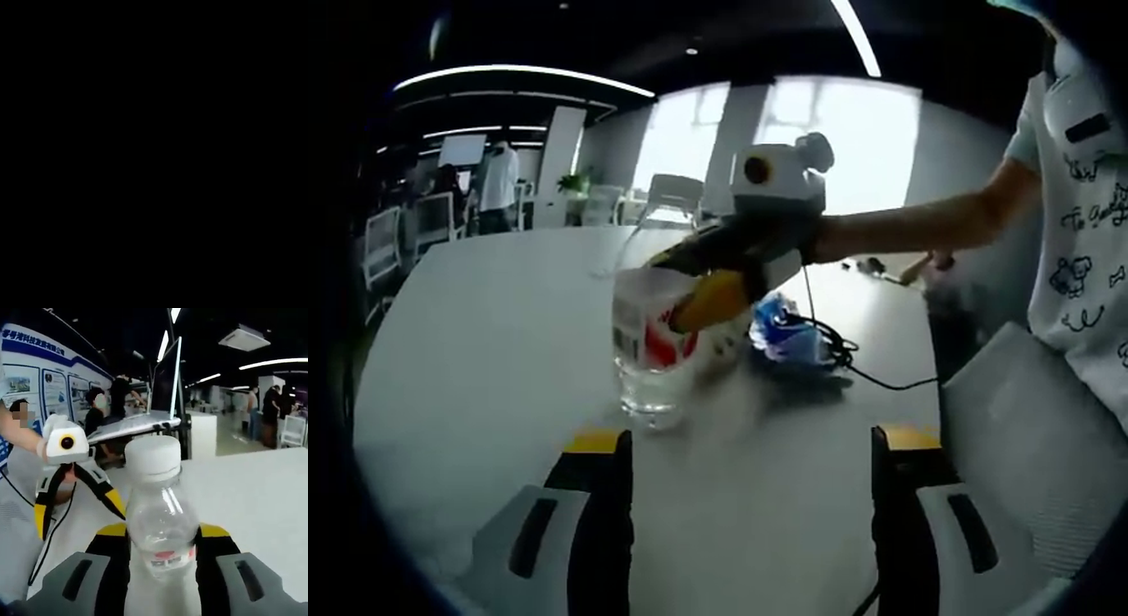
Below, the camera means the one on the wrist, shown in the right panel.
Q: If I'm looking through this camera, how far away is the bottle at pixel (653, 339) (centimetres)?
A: 15
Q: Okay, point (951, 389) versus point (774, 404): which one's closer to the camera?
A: point (774, 404)
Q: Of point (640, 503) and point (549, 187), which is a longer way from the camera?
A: point (549, 187)
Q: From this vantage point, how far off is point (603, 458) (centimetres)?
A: 7
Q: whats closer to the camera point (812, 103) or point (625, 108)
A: point (812, 103)
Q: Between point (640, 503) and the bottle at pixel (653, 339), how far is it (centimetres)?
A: 10
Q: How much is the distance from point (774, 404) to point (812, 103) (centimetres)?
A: 307
